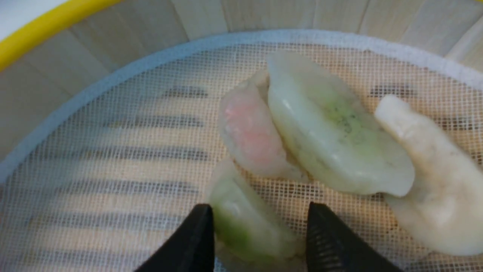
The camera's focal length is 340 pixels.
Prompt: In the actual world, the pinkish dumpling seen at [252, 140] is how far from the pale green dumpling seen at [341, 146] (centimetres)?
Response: 2.9 centimetres

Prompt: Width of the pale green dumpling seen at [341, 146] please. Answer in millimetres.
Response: 29 millimetres

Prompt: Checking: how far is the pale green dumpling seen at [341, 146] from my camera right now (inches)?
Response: 4.1 inches

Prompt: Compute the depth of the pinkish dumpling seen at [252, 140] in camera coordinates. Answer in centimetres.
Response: 11.5 centimetres

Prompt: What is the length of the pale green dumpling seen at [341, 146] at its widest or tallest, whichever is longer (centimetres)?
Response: 5.9 centimetres

